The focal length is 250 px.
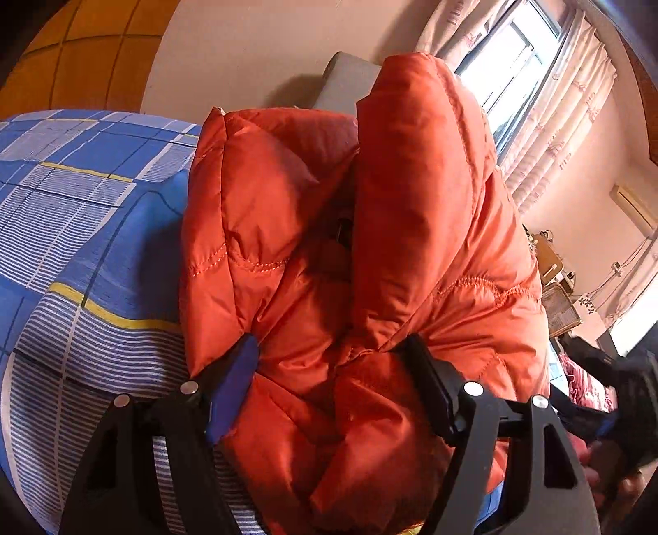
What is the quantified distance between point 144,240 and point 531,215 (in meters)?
2.636

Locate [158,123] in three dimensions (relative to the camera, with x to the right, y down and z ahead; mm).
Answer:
(-259, -234, 268)

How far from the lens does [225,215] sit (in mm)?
91

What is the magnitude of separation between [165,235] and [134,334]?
3.35 inches

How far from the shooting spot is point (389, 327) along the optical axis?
3.72 inches

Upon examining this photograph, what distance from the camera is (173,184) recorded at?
202 mm

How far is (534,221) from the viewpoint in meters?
1.804

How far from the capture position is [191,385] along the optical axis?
7.2 centimetres

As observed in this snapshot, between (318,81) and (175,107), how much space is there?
0.780m

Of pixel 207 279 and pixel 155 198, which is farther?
pixel 155 198

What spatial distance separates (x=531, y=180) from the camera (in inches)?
50.58

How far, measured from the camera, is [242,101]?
1.017 m

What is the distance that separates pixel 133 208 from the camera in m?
0.161

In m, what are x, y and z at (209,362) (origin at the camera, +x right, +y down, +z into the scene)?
(-0.046, 0.033, 0.086)

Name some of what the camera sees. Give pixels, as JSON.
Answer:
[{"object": "blue checked bed cover", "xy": [82, 214]}, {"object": "orange puffer jacket", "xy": [370, 255]}, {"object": "curtained window", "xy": [535, 82]}]

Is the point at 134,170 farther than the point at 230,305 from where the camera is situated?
Yes
